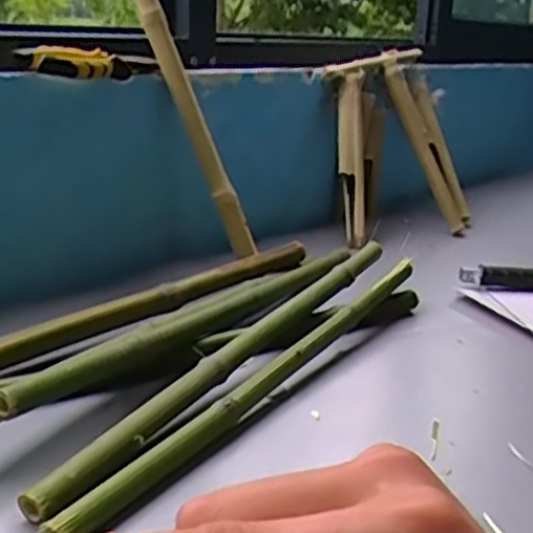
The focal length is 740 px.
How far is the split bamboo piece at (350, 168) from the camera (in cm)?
100.1
